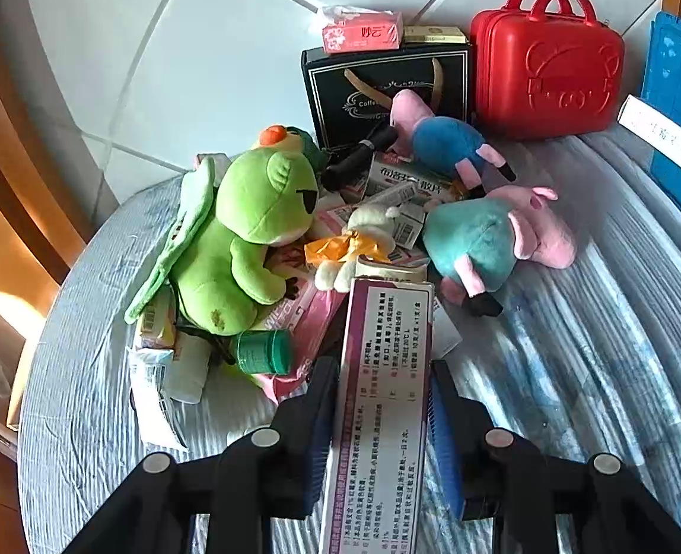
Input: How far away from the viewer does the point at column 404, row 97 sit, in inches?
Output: 19.7in.
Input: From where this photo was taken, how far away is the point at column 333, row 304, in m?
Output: 0.339m.
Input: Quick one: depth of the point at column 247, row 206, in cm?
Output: 31.5cm.
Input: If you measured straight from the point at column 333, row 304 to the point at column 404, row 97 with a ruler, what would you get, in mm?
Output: 354mm.
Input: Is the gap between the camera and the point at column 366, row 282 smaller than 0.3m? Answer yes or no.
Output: Yes.
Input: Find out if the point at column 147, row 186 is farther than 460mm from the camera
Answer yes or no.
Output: Yes.
